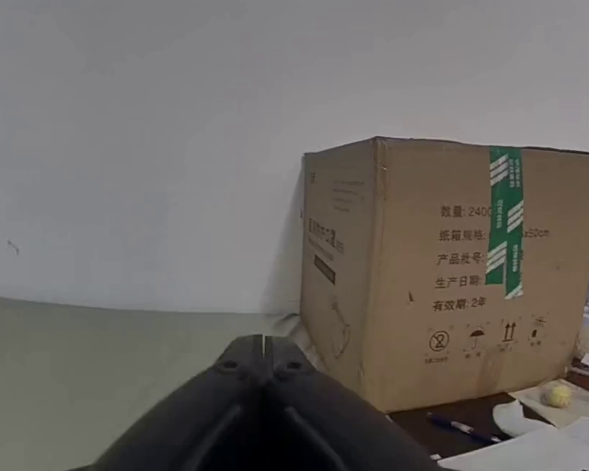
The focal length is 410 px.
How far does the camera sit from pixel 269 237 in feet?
4.122

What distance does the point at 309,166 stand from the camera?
1169 mm

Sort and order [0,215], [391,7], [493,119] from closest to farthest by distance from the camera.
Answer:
1. [0,215]
2. [391,7]
3. [493,119]

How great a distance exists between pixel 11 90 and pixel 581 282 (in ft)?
5.412

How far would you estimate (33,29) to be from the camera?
40.05 inches

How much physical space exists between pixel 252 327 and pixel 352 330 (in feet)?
1.451

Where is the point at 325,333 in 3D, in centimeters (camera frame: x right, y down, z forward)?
(7.4, 23.1, 95.3)

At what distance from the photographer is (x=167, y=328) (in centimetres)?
106.1

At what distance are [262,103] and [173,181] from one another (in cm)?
36.2

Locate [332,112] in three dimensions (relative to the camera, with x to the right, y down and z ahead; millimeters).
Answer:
(124, -382, 1241)

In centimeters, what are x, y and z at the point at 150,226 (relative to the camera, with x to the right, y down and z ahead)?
(-43.2, -1.9, 118.4)

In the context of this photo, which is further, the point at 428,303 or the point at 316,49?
the point at 316,49

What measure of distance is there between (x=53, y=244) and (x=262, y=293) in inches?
26.57

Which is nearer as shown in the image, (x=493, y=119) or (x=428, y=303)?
(x=428, y=303)

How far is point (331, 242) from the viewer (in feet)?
3.038

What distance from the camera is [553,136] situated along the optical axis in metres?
1.435

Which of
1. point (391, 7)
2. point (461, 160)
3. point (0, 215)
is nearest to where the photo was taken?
point (461, 160)

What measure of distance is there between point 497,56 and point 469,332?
1.137m

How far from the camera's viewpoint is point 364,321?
68.9cm

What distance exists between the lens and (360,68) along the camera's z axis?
123.8cm

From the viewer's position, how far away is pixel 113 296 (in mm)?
1189

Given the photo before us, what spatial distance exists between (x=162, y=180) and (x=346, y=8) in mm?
820

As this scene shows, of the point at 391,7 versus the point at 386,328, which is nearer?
the point at 386,328
